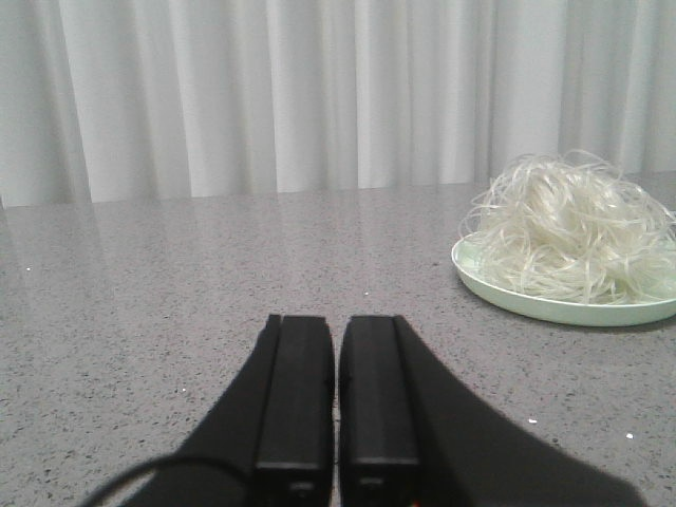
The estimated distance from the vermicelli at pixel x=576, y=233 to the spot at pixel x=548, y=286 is 42mm.
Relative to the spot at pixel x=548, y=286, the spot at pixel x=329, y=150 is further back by 438mm.
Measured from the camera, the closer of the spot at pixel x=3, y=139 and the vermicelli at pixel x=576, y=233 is the vermicelli at pixel x=576, y=233.
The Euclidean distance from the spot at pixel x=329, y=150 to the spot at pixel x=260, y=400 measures 733mm.
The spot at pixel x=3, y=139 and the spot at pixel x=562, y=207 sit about 769mm from each other.
